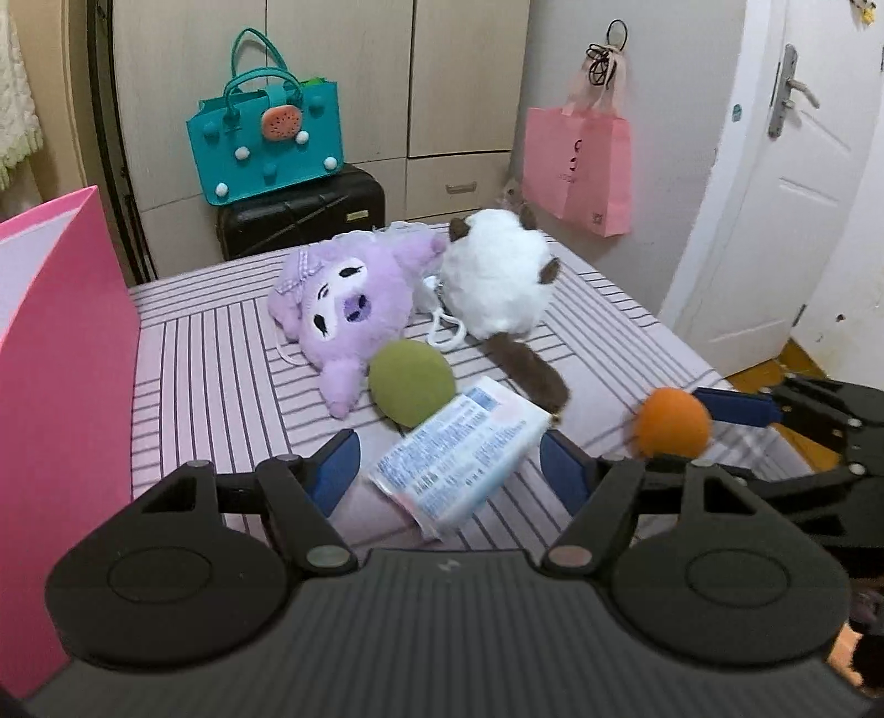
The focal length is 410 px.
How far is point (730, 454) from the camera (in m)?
0.20
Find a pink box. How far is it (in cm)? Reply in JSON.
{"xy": [96, 340], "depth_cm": 15.6}
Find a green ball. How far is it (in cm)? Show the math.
Position in the image: (409, 377)
Opposite edges: (384, 346), (434, 413)
Size in the image = √((434 - 384)² + (413 - 346)²) = 84 px
Physical size ≈ 4.0 cm
Distance from the camera = focal length · physical size / size in the image = 410 · 4.0 / 84 = 19.5 cm
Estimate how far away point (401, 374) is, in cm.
19.1
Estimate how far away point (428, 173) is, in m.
1.09
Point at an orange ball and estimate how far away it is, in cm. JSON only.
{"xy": [673, 422], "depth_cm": 18.2}
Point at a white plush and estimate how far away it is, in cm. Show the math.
Position in the image: (489, 273)
Opposite edges: (465, 326), (529, 230)
Size in the image = √((529 - 465)² + (326 - 230)²) = 115 px
Physical size ≈ 7.0 cm
Distance from the camera = focal length · physical size / size in the image = 410 · 7.0 / 115 = 25.0 cm
